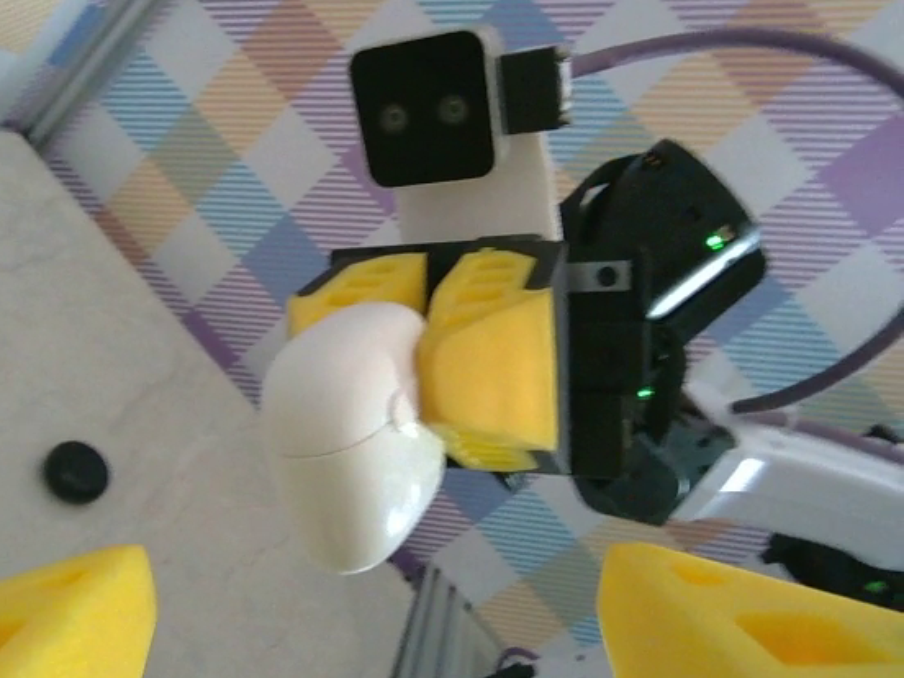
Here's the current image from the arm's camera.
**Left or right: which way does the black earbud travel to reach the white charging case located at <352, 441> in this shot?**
right

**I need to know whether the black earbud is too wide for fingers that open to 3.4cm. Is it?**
yes

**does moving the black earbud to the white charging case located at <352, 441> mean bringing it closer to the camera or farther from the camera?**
closer

